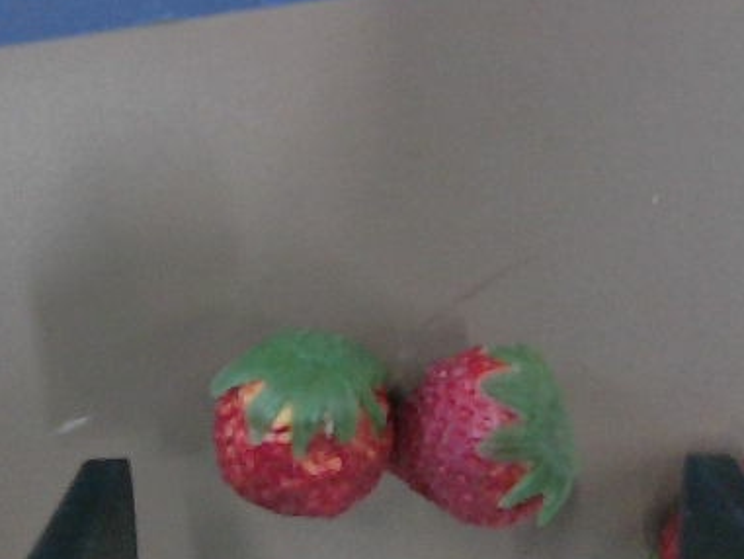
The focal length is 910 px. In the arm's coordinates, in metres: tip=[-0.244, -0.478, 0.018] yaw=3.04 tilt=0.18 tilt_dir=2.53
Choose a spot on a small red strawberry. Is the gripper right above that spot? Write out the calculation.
Small red strawberry: pixel (487, 450)
Where the gripper would land: (404, 481)
Offset right in the image ≈ 0.012 m
Offset up in the image ≈ 0.009 m
Image right, in the arm's axes = (cos(yaw), sin(yaw)) = (cos(3.04), sin(3.04)) = (-0.995, 0.101)
Image up, in the arm's axes = (-sin(yaw), cos(yaw)) = (-0.101, -0.995)
Move = offset right * image right + offset up * image up = 0.012 * (-0.995, 0.101) + 0.009 * (-0.101, -0.995) = (-0.013, -0.008) m
New position = tip + move = (-0.244, -0.478) + (-0.013, -0.008) = (-0.257, -0.486) m
Length of the move = sqrt((-0.013)^2 + (-0.008)^2) = 0.015 m
Lined up (within 0.02 m)? 0.015 < 0.02, so yes
